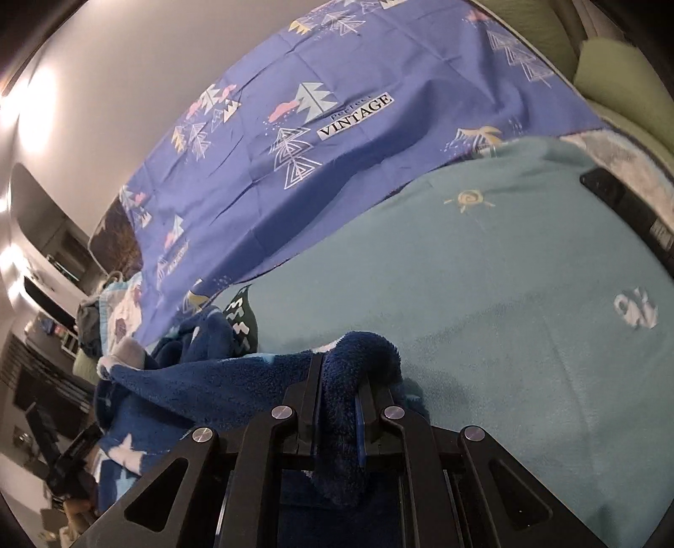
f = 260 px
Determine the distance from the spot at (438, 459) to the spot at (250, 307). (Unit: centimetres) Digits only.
22.8
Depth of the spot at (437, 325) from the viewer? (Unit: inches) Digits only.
5.7
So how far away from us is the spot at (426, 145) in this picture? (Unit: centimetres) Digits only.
35.0
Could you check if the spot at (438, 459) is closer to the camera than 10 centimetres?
yes
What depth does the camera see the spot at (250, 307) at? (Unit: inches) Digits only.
9.9
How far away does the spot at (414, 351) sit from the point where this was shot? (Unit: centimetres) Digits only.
14.3
